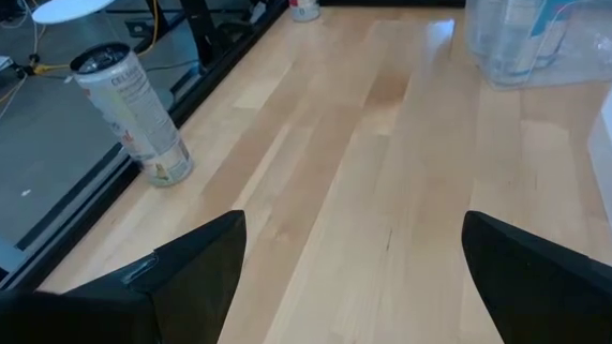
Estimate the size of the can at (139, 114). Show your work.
Real size ~ 16.0 cm
Edges: (92, 48), (184, 177)
Size in pixels = sqrt((184 - 92)**2 + (177 - 48)**2) = 158 px
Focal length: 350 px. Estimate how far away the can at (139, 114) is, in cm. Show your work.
Distance = focal length * real size / size in pixels = 350 * 16.0 / 158 = 35.4 cm
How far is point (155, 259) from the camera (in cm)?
7.3
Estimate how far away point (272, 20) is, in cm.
68.3
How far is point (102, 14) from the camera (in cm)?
333.3
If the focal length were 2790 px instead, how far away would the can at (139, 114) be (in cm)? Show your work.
Distance = focal length * real size / size in pixels = 2790 * 16.0 / 158 = 282.5 cm
